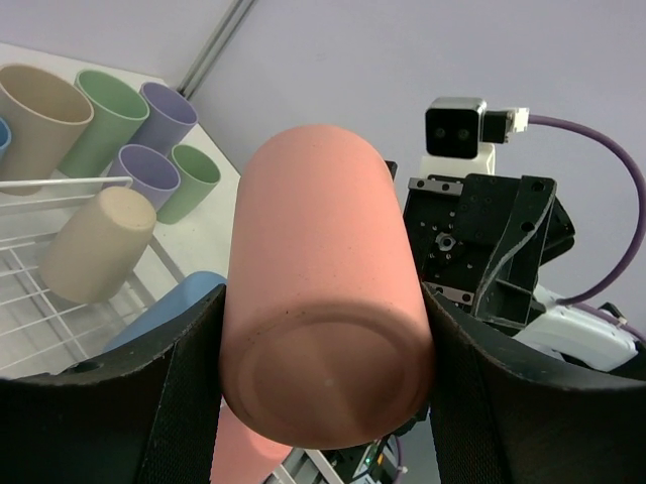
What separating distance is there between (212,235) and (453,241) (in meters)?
0.46

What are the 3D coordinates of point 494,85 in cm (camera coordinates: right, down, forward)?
(28.8, -27.6, 68.2)

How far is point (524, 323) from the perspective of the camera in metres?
0.25

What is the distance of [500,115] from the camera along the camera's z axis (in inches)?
11.52

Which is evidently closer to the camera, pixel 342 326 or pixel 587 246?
pixel 342 326

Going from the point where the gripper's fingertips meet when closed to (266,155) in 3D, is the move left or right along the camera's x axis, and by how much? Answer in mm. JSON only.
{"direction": "left", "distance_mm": 22}

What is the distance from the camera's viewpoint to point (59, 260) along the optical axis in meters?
0.36

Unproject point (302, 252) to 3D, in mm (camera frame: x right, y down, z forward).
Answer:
(-7, 2, 109)

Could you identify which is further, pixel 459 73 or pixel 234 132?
pixel 234 132

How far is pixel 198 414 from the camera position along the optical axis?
0.10 metres

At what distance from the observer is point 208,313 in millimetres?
114

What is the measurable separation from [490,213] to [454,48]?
0.54 meters

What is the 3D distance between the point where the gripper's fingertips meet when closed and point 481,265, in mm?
174

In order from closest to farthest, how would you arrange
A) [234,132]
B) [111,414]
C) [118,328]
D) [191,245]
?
[111,414] → [118,328] → [191,245] → [234,132]

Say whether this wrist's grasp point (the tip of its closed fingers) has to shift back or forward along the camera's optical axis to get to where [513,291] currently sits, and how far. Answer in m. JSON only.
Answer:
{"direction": "forward", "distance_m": 0.099}

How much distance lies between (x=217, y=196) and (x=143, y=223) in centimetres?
38.5

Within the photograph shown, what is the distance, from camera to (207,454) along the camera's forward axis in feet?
0.35

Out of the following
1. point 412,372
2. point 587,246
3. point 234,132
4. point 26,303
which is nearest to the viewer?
point 412,372

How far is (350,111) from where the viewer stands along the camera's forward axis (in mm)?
802

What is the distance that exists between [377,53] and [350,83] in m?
0.07

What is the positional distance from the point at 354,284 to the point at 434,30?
0.74 m

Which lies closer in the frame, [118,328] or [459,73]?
[118,328]

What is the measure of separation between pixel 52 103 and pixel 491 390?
545 millimetres

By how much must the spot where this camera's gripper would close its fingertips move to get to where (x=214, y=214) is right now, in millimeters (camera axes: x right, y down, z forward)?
(-197, -70, 540)

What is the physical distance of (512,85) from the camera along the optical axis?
0.67m

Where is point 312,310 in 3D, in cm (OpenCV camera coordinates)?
(-0.4, 1.6, 9.7)

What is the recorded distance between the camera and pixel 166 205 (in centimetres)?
56.3
